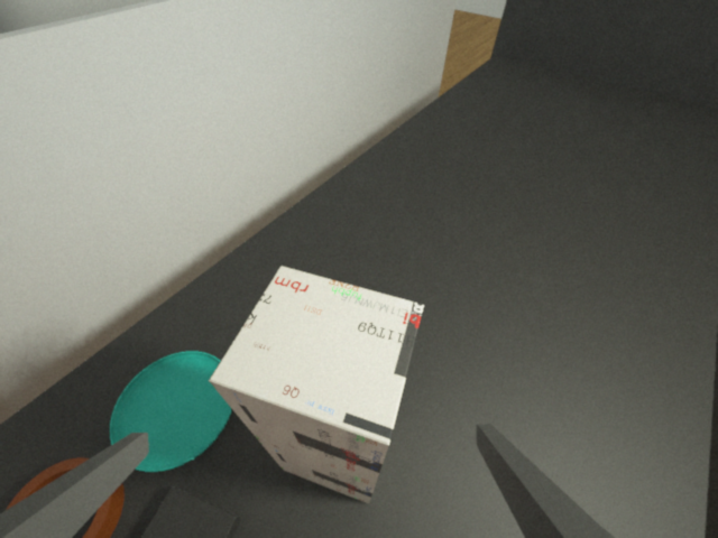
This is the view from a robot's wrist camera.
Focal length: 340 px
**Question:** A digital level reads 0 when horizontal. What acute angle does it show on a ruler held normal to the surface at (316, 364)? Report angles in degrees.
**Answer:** 90°

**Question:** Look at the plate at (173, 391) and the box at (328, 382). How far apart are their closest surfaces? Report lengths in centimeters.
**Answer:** 7.9 centimetres

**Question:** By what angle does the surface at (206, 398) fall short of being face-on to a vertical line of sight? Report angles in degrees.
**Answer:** 0°

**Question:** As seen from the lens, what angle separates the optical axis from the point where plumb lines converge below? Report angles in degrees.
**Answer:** 40°

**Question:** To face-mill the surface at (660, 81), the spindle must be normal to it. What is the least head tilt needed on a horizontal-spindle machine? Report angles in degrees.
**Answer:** 0°

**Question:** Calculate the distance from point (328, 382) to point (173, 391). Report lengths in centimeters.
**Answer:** 32.9 centimetres

